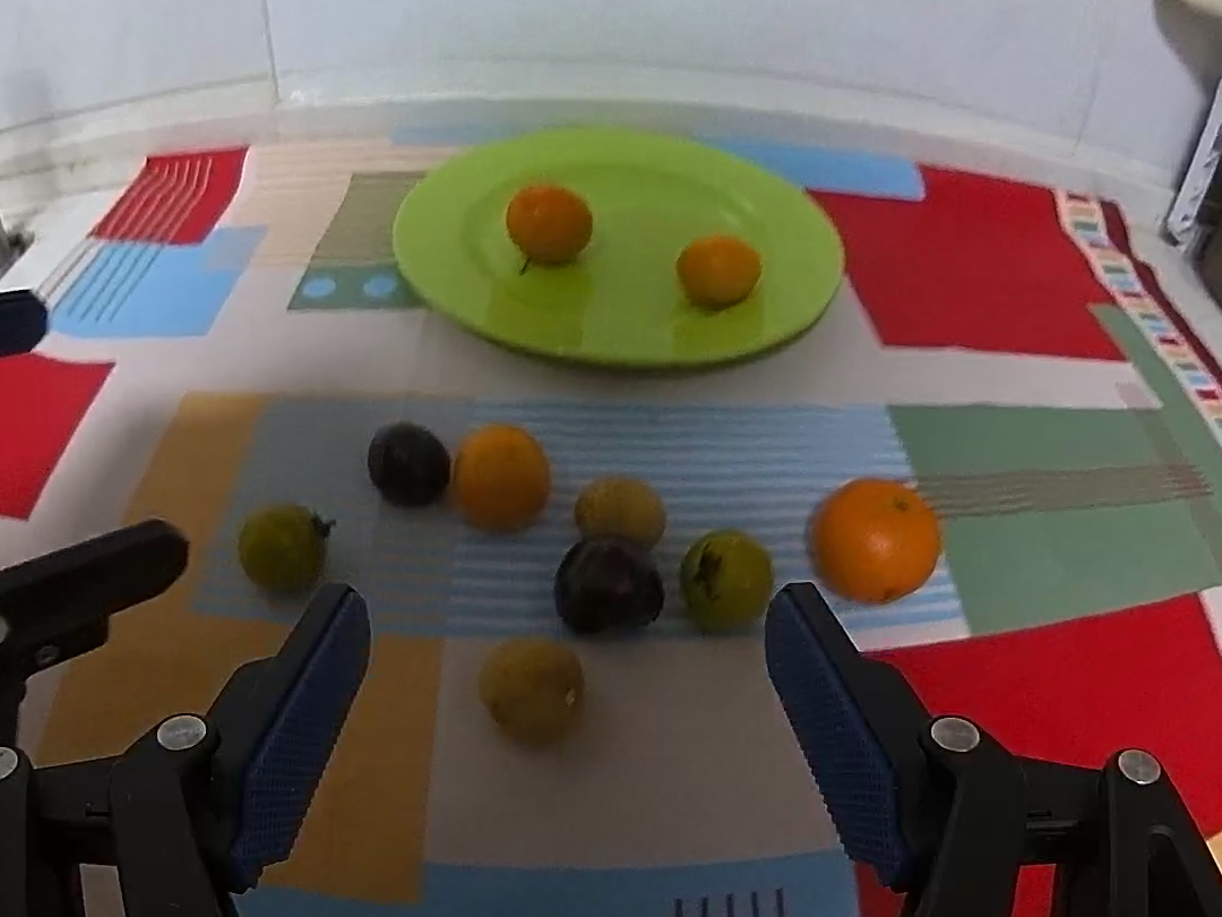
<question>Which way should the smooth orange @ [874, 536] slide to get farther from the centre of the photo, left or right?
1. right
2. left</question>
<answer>1. right</answer>
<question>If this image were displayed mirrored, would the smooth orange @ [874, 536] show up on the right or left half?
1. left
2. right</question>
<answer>1. left</answer>
